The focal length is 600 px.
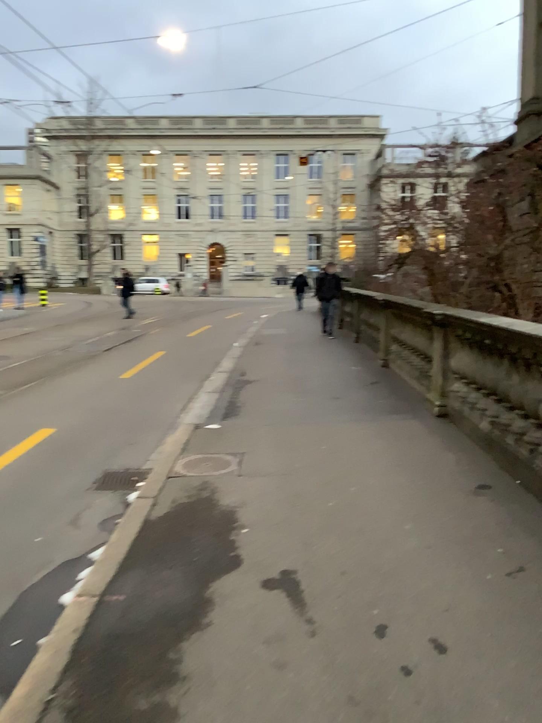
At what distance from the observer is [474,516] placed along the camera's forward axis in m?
3.58

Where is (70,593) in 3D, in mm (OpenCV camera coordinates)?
(-984, 1183, 2951)

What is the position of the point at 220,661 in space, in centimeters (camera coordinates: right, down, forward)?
(-19, 120, 233)

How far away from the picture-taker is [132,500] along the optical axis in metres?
4.08

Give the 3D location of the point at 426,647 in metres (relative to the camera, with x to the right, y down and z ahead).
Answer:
(0.62, 1.17, 2.38)

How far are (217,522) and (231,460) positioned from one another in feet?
3.78

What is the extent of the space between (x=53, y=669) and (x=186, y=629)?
53 cm

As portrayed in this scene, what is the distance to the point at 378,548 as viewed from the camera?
3.23 meters

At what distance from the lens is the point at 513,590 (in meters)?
2.76

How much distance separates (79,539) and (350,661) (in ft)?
6.39

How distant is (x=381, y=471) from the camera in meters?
4.41

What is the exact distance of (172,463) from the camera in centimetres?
478

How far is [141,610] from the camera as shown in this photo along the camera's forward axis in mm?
2705

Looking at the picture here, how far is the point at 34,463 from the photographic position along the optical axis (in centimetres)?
492

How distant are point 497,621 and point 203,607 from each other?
1.28 meters

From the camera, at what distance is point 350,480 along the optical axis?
4.26 meters
